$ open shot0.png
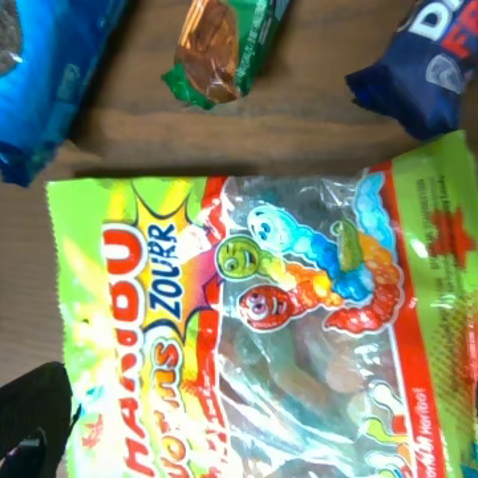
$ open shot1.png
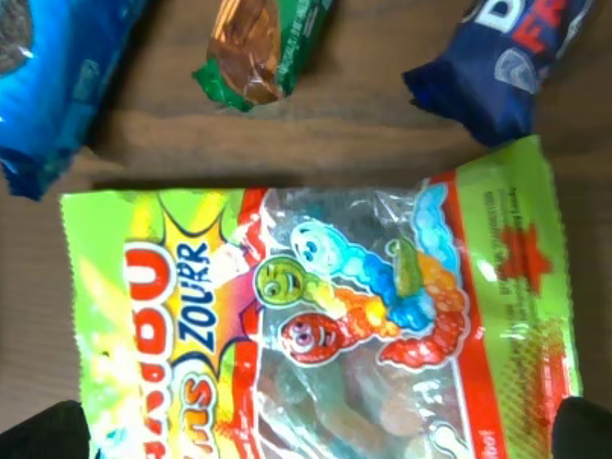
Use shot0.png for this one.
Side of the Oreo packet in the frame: left.
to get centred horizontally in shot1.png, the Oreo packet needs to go right.
